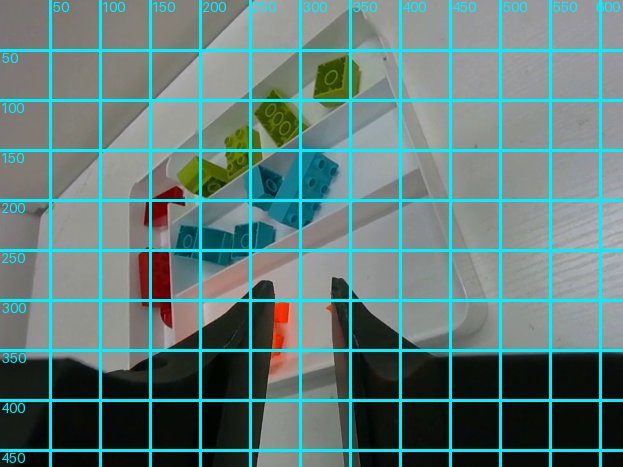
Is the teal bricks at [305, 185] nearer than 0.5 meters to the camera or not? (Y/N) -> Y
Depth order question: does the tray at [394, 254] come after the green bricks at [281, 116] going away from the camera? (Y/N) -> N
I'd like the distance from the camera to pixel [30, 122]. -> about 0.630 meters
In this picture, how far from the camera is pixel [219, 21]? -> about 0.528 meters
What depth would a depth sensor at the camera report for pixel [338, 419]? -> about 0.281 meters
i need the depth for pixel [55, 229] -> about 0.744 meters
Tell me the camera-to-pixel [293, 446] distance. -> about 0.300 meters
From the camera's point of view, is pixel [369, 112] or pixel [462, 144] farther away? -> pixel [369, 112]
